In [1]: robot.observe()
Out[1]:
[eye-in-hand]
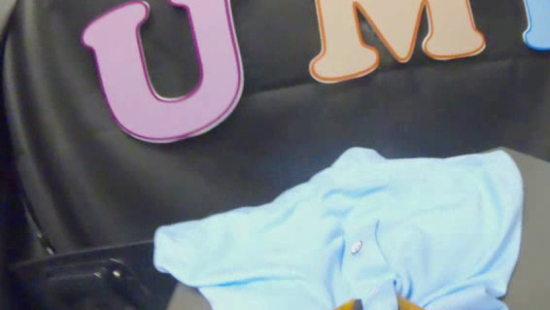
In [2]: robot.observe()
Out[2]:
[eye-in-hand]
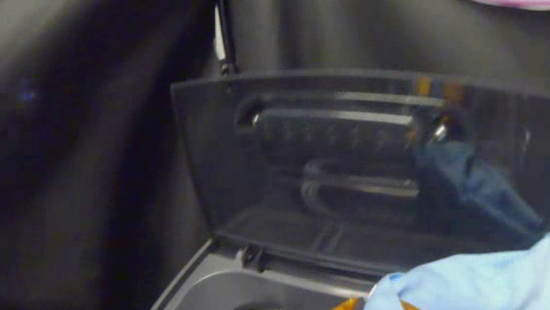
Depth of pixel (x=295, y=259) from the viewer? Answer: Around 0.316 metres.
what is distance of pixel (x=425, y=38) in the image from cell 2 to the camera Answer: I'd say 0.331 metres.
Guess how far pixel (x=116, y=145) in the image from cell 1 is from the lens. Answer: Approximately 0.503 metres.
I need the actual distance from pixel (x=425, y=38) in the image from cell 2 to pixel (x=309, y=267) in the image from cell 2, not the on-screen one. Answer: Roughly 0.330 metres in a straight line.
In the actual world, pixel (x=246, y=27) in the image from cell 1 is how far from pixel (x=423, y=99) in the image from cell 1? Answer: They're about 0.310 metres apart.
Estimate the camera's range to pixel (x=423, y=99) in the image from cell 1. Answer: Depth: 0.472 metres.
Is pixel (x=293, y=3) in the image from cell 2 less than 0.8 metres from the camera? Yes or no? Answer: yes
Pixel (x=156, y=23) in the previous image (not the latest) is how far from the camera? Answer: Looks like 0.440 metres.
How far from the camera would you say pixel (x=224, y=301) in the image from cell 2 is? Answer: 0.332 metres or so.
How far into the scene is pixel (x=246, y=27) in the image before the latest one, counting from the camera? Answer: I'd estimate 0.438 metres.
